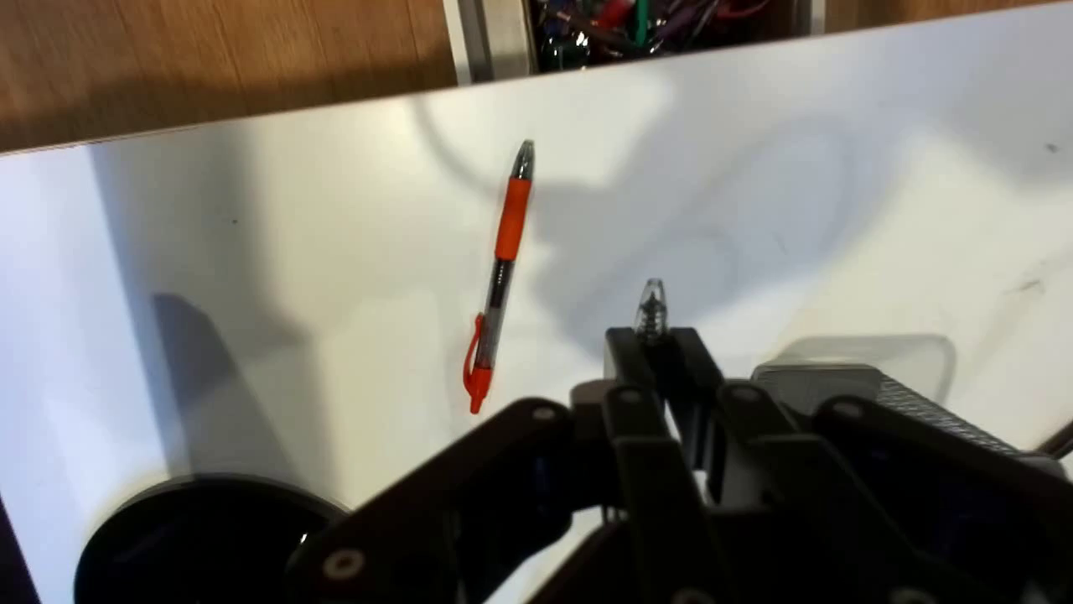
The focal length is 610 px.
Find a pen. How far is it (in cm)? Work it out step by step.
Pixel: (512, 221)
Edges: (470, 408), (526, 140)
Apparent size = sqrt((526 - 470)^2 + (408 - 140)^2) = 274 px
Actual size: about 13.7 cm
Distance = focal length * actual size / apparent size = 610 * 13.7 / 274 = 30.5 cm
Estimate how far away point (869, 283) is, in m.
0.313
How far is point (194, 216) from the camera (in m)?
0.282
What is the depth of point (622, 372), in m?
0.143
